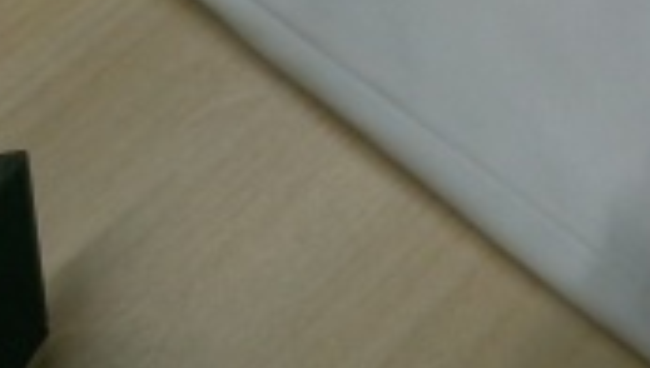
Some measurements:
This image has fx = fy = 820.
Q: does point column 287, row 208 exceed 6 centimeters in distance from the camera
A: Yes.
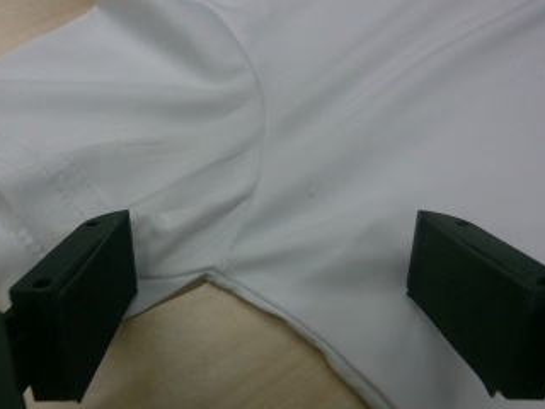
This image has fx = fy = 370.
Q: does point column 229, row 17 exceed 35 centimeters in distance from the camera
A: No.
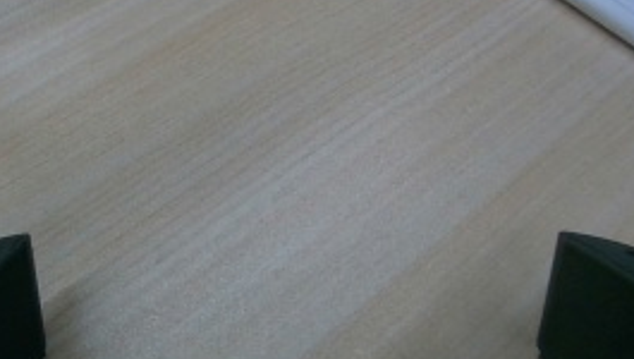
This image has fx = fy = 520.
Q: does point column 570, row 254 exceed 18 centimeters in distance from the camera
A: No.
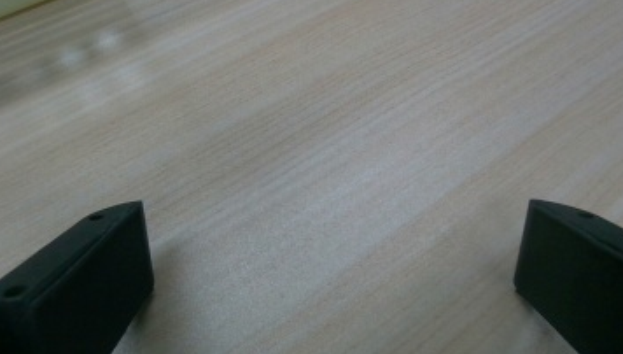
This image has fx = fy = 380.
Q: does point column 231, row 211 exceed 20 centimeters in distance from the camera
A: No.
